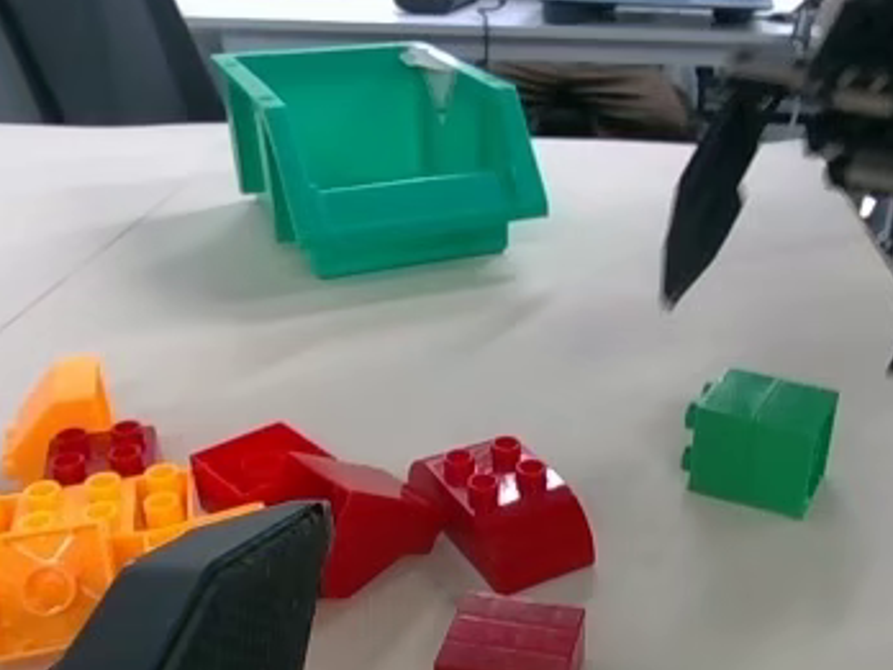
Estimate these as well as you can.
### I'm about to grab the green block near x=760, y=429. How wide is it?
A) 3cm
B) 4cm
B)

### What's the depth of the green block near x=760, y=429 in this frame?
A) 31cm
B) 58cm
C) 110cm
A)

